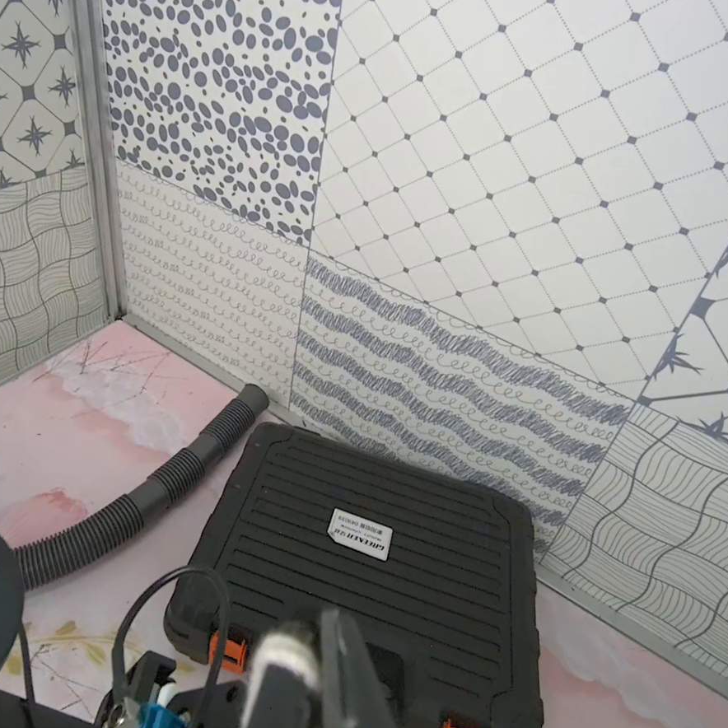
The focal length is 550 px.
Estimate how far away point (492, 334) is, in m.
0.634
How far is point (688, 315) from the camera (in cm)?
51.3
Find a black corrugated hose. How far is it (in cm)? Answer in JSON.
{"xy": [58, 555], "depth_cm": 60.3}
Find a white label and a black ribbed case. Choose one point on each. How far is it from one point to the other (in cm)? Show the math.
White label: pixel (354, 530), depth ≈ 62.9 cm
Black ribbed case: pixel (436, 603), depth ≈ 57.6 cm
Gap in the image plane ≈ 9.8 cm
Depth gap = 62.9 − 57.6 = 5.3 cm
Distance = √(gap in the image plane² + depth gap²) = √(9.8² + 5.3²) = 11.1 cm
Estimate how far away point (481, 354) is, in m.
0.653
